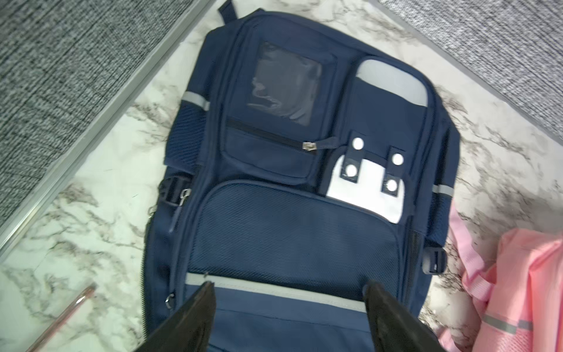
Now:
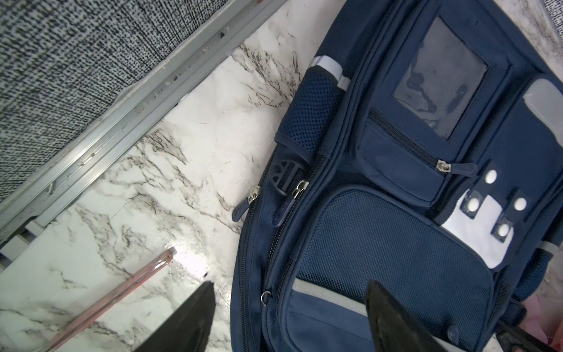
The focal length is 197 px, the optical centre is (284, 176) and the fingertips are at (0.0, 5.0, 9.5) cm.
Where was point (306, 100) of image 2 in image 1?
[178, 126]
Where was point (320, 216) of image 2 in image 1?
[201, 213]
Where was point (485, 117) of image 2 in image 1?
[335, 99]
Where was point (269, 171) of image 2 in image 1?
[159, 190]
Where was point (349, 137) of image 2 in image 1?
[217, 144]
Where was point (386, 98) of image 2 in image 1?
[240, 107]
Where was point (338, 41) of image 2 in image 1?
[192, 78]
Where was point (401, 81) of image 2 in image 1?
[249, 92]
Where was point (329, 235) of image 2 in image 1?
[215, 228]
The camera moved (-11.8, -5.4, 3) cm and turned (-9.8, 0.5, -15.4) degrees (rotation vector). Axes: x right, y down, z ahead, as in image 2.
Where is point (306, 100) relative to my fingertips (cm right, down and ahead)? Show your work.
Match in image 1: (178, 126)
Lens distortion: small
Without the rotation = (178, 126) rotated by (9.8, -0.5, 15.4) degrees = (191, 59)
Parallax in x = 191 - 306 = -115 px
Pixels from centre = 191 - 284 = -93 px
Depth = (focal length * move right - pixels from centre * move ahead) / parallax = (197 * (-11.8) - (-93) * 3) / (-115) = (-2324.6 - (-279)) / (-115) = -2045.6 / (-115) = 17.8 cm
Right of the camera: about 2.0 cm
Down from the camera: about -6.4 cm
From the fingertips = (right, down, depth) - fingertips = (2.0, -6.4, 17.8) - (0.0, 5.0, 9.5) = (2.0, -11.4, 8.3) cm
Between the fingers? no
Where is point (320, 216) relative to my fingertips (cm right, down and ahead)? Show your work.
Match in image 1: (201, 213)
Lens distortion: small
Without the rotation = (201, 213) rotated by (9.8, -0.5, 15.4) degrees = (197, 156)
Parallax in x = 197 - 320 = -123 px
Pixels from centre = 197 - 284 = -87 px
Depth = (focal length * move right - pixels from centre * move ahead) / parallax = (197 * (-11.8) - (-87) * 3) / (-123) = (-2324.6 - (-261)) / (-123) = -2063.6 / (-123) = 16.8 cm
Right of the camera: about 3.1 cm
Down from the camera: about 3.1 cm
From the fingertips = (right, down, depth) - fingertips = (3.1, 3.1, 16.8) - (0.0, 5.0, 9.5) = (3.1, -1.9, 7.3) cm
Between the fingers? no
